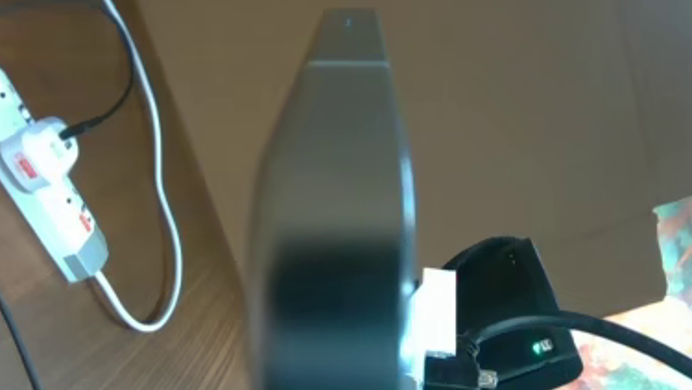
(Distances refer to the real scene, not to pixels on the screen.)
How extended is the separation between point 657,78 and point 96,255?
738 millimetres

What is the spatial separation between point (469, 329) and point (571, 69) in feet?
2.209

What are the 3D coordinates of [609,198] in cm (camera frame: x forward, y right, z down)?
(86.3, 38.3, 0.6)

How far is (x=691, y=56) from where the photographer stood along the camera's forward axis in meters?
0.805

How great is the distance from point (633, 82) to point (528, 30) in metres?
0.161

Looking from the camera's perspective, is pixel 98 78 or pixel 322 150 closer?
pixel 322 150

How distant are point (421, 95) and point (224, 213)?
350 millimetres

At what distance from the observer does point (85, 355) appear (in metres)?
0.552

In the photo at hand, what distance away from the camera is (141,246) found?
27.48 inches

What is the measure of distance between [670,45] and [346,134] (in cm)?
88.2

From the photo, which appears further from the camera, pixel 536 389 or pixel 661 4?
pixel 661 4

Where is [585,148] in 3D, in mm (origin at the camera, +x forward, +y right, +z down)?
(848, 340, -64)

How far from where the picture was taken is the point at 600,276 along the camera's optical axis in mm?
895

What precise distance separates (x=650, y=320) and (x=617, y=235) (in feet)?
5.434

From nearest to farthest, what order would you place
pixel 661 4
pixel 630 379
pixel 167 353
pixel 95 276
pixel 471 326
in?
pixel 471 326
pixel 95 276
pixel 167 353
pixel 661 4
pixel 630 379

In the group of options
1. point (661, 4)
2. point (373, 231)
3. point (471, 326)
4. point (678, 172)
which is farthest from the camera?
point (678, 172)

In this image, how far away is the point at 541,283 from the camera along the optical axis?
0.246m

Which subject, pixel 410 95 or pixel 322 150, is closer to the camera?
pixel 322 150

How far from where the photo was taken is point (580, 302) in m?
0.905

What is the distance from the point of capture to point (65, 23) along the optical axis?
68.4 centimetres

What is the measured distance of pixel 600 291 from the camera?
0.901 metres

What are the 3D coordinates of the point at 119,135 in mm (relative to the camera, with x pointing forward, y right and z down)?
(720, -269, -69)

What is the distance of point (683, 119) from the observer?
0.828 metres
